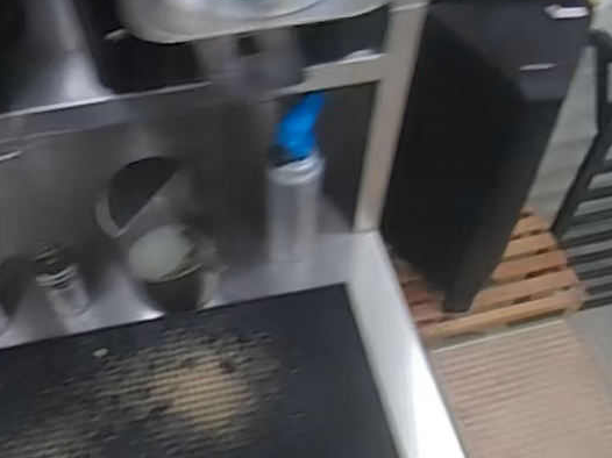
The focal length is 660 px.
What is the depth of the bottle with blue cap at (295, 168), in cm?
81.6
